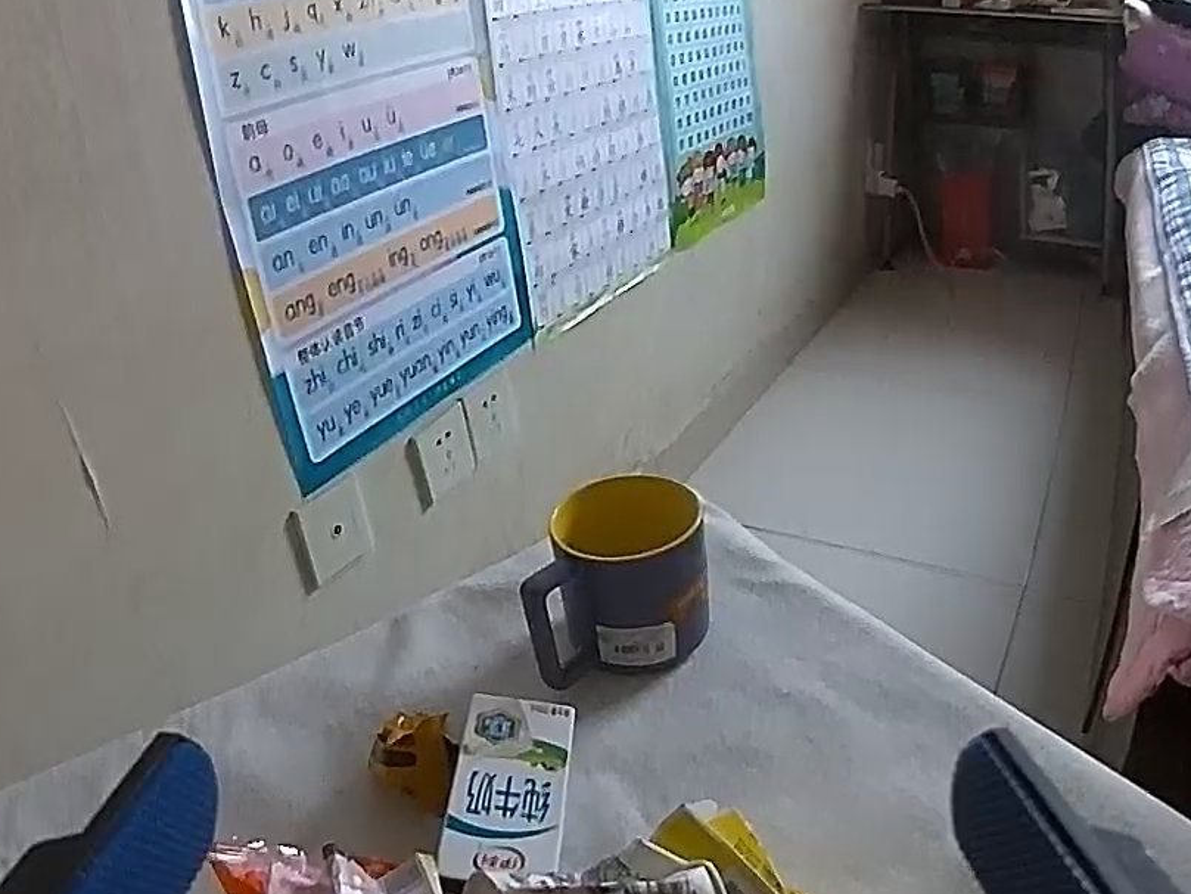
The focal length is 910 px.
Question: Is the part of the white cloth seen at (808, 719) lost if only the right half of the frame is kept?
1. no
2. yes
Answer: 1

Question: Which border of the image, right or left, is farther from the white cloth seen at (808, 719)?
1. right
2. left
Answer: 2

